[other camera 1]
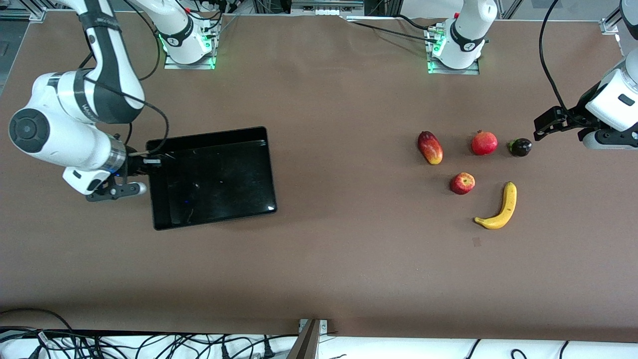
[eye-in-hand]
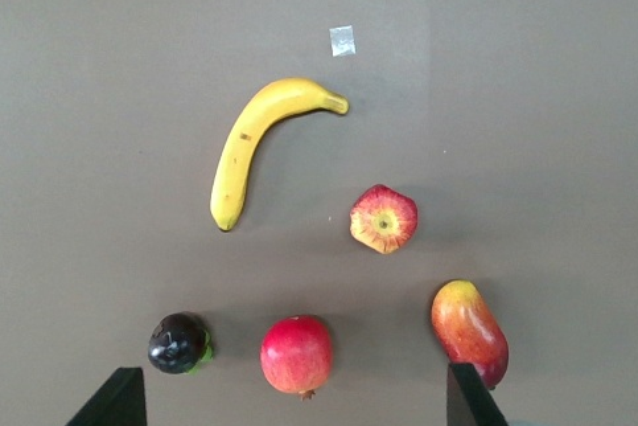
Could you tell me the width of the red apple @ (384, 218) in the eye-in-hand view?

Approximately 0.065 metres.

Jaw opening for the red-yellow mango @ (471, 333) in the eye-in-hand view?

Approximately 0.060 metres.

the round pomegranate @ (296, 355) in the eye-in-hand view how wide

Approximately 0.076 metres.

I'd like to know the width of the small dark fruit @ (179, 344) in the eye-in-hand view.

Approximately 0.067 metres.

